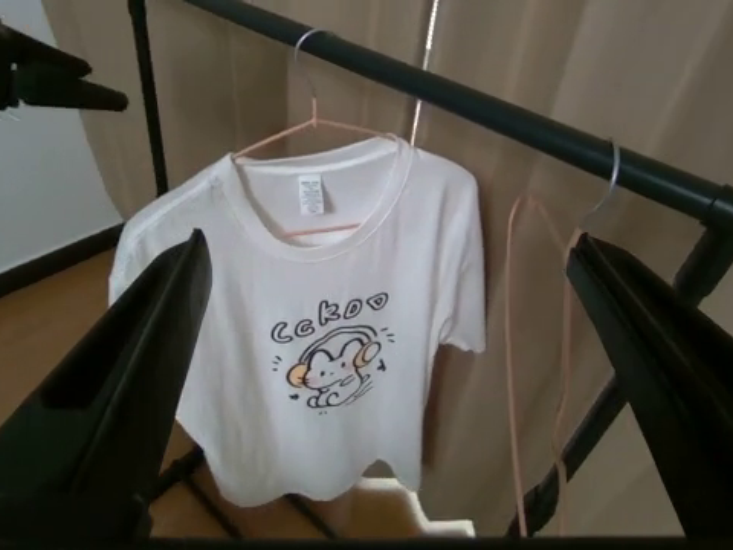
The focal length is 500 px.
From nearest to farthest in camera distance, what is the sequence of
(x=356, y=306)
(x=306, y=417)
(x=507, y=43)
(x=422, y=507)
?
(x=507, y=43) < (x=356, y=306) < (x=306, y=417) < (x=422, y=507)

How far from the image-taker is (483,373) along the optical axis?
0.892 metres

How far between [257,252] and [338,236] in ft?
0.338

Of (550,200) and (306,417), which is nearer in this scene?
(550,200)

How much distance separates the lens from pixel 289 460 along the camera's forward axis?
875mm

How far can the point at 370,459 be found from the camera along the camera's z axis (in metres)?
0.971

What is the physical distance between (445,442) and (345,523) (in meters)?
0.418

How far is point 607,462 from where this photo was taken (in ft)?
2.701

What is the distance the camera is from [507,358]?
33.28 inches

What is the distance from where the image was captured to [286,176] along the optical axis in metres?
0.538

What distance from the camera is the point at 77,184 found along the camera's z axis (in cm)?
176.1

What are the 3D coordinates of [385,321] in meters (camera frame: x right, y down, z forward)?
(0.030, 0.071, 0.755)

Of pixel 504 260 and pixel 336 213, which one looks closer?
pixel 336 213

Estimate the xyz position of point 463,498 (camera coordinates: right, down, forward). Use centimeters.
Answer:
(23.7, 54.4, 120.7)

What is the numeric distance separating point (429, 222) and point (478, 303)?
189 millimetres

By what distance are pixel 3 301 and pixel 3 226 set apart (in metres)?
0.290

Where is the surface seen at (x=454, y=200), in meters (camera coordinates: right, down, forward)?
(0.114, -0.095, 0.644)

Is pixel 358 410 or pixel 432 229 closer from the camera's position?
pixel 432 229

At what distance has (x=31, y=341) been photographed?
5.371ft

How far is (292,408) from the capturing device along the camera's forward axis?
2.568ft

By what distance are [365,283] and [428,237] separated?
0.105 metres

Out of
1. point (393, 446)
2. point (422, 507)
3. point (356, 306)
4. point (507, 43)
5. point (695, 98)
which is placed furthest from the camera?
point (422, 507)

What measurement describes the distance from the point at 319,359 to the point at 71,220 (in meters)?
1.536
